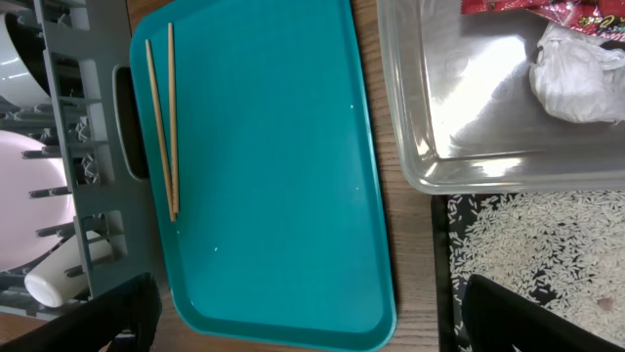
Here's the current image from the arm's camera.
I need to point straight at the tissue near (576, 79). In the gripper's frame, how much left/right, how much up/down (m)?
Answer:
right 0.174 m and up 0.042 m
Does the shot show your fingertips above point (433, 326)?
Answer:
yes
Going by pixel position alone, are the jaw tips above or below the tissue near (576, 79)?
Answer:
below
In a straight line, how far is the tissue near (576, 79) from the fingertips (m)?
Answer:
around 0.229 m
